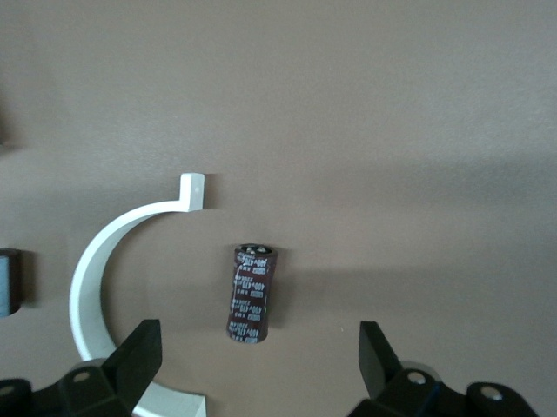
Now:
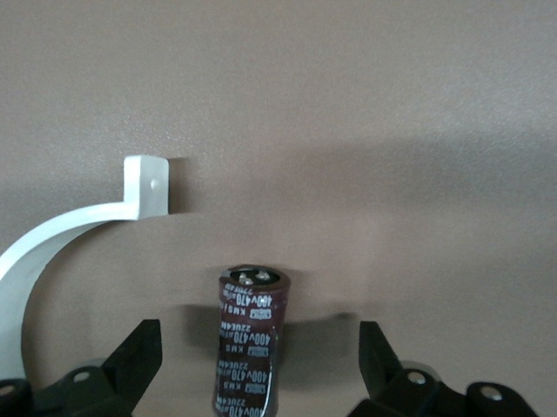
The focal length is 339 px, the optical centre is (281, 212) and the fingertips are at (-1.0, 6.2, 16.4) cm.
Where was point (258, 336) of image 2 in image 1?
[257, 285]
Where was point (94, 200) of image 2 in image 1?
[154, 198]
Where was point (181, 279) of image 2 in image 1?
[209, 250]
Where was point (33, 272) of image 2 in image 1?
[112, 244]
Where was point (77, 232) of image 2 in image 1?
[144, 218]
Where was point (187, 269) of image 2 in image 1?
[212, 245]
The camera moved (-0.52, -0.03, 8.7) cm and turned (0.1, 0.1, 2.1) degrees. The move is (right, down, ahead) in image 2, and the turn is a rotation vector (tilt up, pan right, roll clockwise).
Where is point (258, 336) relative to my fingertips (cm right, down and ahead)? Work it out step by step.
In image 1: (257, 285)
Lens distortion: small
Without the rotation = (257, 285) rotated by (-0.1, -0.1, -2.1) degrees = (259, 286)
Shift in y = 286 - 336 = -50 px
Pixels from centre = 286 - 212 = 74 px
Depth = (focal length * move down - pixels from centre * move ahead) / shift = (339 * (-0.03) - 74 * 8.7) / (-50) = (-10.17 - 643.8) / (-50) = -653.97 / (-50) = 13.1 cm
Right of the camera = (x - centre x) * depth / focal length = (258 - 281) * 13.1 / 339 = -0.9 cm
Down from the camera = (y - centre y) * depth / focal length = (336 - 212) * 13.1 / 339 = 4.8 cm
From the fingertips = (right, down, depth) - fingertips = (-0.9, 4.8, 13.1) - (-1.0, 6.2, 16.4) = (0.1, -1.4, -3.3) cm
Between the fingers? maybe
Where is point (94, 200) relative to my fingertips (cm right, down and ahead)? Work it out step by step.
In image 1: (154, 198)
Lens distortion: small
Without the rotation = (154, 198) rotated by (-0.1, -0.1, -2.1) degrees = (153, 203)
Shift in x = 153 - 94 = 59 px
Pixels from centre = 153 - 281 = -128 px
Depth = (focal length * move right - pixels from centre * move ahead) / shift = (339 * (-0.52) - (-128) * 8.7) / 59 = (-176.28 - (-1113.6)) / 59 = 937.32 / 59 = 15.9 cm
Right of the camera = (x - centre x) * depth / focal length = (94 - 281) * 15.9 / 339 = -8.8 cm
Down from the camera = (y - centre y) * depth / focal length = (200 - 212) * 15.9 / 339 = -0.6 cm
From the fingertips = (right, down, depth) - fingertips = (-8.8, -0.6, 15.9) - (-1.0, 6.2, 16.4) = (-7.8, -6.8, -0.5) cm
Between the fingers? no
